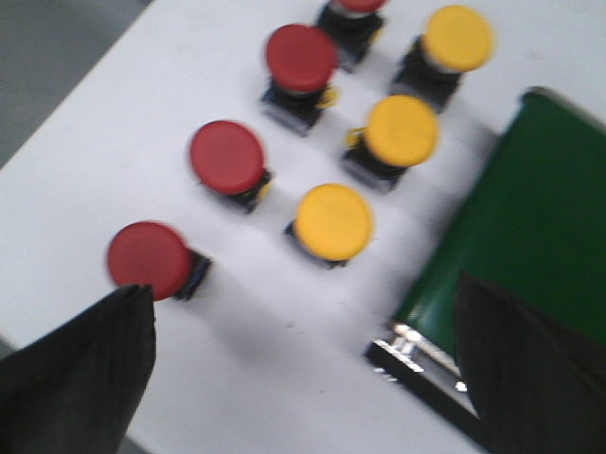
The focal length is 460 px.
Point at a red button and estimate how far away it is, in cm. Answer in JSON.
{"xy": [299, 52], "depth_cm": 24.1}
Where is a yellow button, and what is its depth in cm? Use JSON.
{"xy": [333, 221], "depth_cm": 22.4}
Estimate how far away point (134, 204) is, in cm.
29.3
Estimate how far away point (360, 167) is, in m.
0.283
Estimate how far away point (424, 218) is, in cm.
30.5
